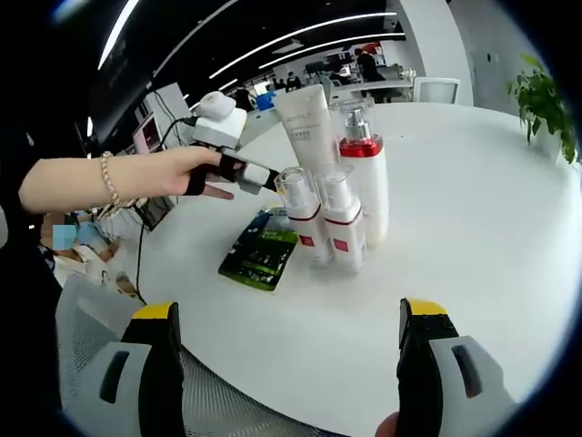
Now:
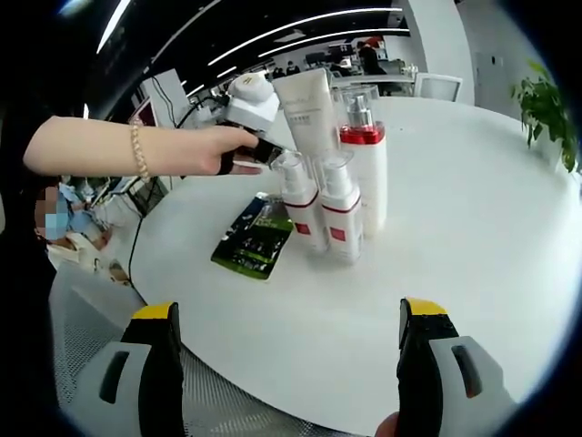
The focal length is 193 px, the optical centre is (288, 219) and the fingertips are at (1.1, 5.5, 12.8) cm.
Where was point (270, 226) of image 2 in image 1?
[275, 238]
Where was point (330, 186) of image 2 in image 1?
[331, 200]
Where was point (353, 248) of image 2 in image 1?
[356, 259]
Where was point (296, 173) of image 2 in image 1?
[298, 188]
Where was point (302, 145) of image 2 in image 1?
[303, 160]
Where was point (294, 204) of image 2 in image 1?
[297, 218]
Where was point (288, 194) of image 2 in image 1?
[292, 208]
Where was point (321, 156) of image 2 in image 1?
[322, 171]
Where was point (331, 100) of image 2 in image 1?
[329, 115]
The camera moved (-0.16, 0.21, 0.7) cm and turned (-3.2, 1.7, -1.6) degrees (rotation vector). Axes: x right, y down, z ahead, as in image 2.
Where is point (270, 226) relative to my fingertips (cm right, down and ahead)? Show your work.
Same point in image 1: (275, 238)
Lens distortion: small
Corrected for the turn = (275, 238) rotated by (3.2, -1.7, 1.6) degrees = (269, 227)
Shift in x = 269 − 270 = -1 px, too small to triangulate
Depth ≈ 28.3 cm
Right of the camera = (x − centre x) × depth ÷ focal length = (270 − 288) × 28.3 ÷ 193 = -2.6 cm
Down from the camera = (y − centre y) × depth ÷ focal length = (226 − 219) × 28.3 ÷ 193 = 1.0 cm
From the fingertips = (right, down, depth) − fingertips = (-2.6, 1.0, 28.3) − (1.1, 5.5, 12.8) = (-3.7, -4.5, 15.5) cm
Is that point where the fingertips would close? no
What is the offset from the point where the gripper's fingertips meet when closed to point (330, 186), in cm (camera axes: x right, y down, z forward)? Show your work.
Same point in image 1: (331, 200)
Lens distortion: small
Corrected for the turn = (331, 200) rotated by (3.2, -1.7, 1.6) degrees = (326, 190)
Shift in x = 326 − 330 = -4 px, too small to triangulate
Depth ≈ 14.3 cm
Right of the camera = (x − centre x) × depth ÷ focal length = (330 − 288) × 14.3 ÷ 193 = 3.1 cm
Down from the camera = (y − centre y) × depth ÷ focal length = (186 − 219) × 14.3 ÷ 193 = -2.4 cm
From the fingertips = (right, down, depth) − fingertips = (3.1, -2.4, 14.3) − (1.1, 5.5, 12.8) = (2.0, -7.9, 1.5) cm
Is that point where the fingertips would close? no
